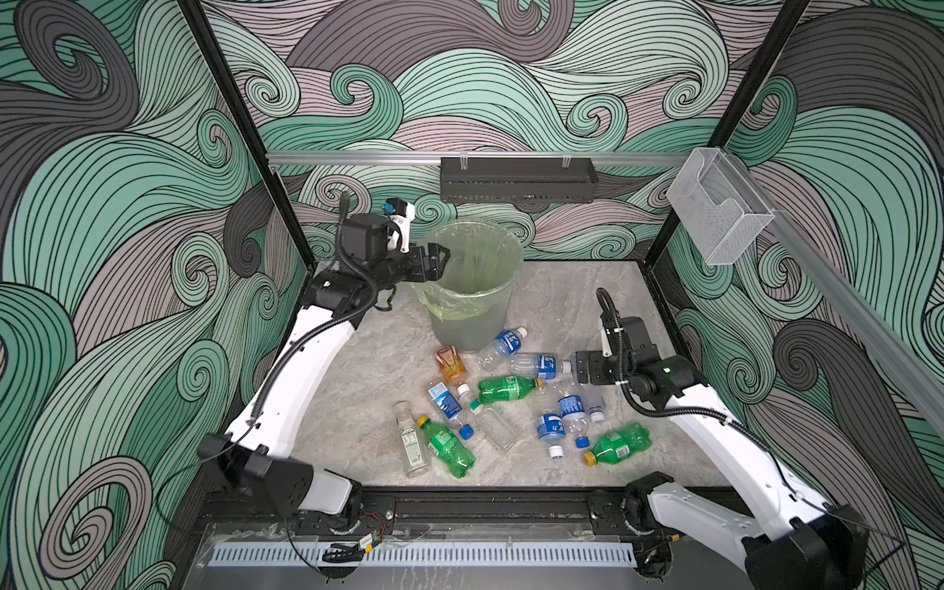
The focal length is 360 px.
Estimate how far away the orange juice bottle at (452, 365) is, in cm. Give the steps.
Endpoints: (441, 346), (463, 384)
Physical span ~ 11.4 cm
Span in the image = sqrt((463 - 441)**2 + (384 - 346)**2) = 44 px
Depth = focal length * physical span / span in the image = 360 * 11.4 / 44 = 93.3 cm
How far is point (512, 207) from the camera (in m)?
1.122
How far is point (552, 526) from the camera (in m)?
0.737
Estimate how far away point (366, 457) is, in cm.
83.0
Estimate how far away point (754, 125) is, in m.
0.830
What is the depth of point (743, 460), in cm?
44.0
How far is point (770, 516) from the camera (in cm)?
40.6
